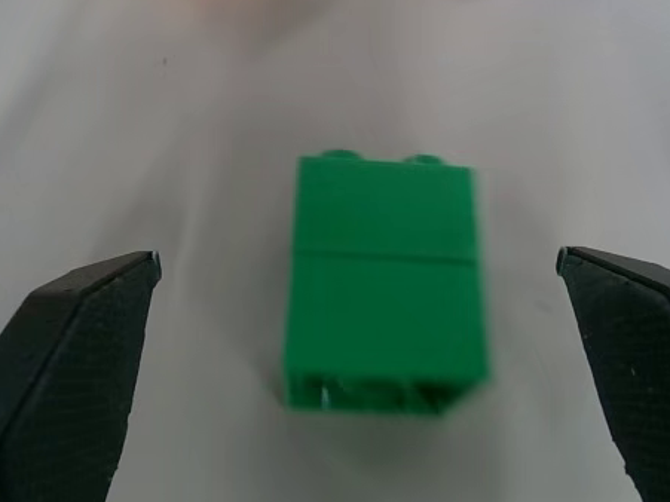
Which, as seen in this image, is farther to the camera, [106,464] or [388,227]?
[388,227]

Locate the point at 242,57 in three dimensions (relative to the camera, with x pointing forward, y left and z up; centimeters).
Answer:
(16.2, 2.6, 5.5)

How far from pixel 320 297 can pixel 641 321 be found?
0.049 meters

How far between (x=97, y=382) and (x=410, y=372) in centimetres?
4.7

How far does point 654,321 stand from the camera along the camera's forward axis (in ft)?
0.248

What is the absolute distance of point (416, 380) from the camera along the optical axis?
9.7 centimetres

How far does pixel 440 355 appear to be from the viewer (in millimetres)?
97

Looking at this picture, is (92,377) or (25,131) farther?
(25,131)

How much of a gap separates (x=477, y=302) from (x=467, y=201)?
20 millimetres

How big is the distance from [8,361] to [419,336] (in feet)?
0.197

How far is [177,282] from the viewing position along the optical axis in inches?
5.21

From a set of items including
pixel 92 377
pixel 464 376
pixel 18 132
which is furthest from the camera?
pixel 18 132

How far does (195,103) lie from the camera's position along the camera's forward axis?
6.09 inches

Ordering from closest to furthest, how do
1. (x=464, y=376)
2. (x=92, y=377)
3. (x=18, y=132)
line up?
1. (x=92, y=377)
2. (x=464, y=376)
3. (x=18, y=132)

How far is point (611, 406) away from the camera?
87 mm

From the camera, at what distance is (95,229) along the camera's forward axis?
0.138m

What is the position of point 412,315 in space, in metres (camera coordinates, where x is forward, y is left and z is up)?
(0.100, -0.013, -0.011)

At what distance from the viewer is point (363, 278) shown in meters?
0.102

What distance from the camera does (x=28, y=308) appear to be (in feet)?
0.235

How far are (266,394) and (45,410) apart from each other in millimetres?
59

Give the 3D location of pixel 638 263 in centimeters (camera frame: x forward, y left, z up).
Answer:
(8.9, -4.6, -0.2)

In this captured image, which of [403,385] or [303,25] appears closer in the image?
[403,385]
